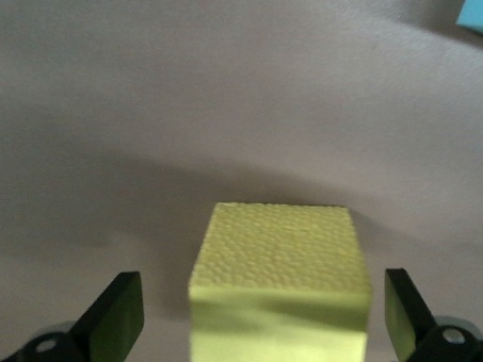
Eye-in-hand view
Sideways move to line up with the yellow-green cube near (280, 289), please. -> 0.7 cm to the right
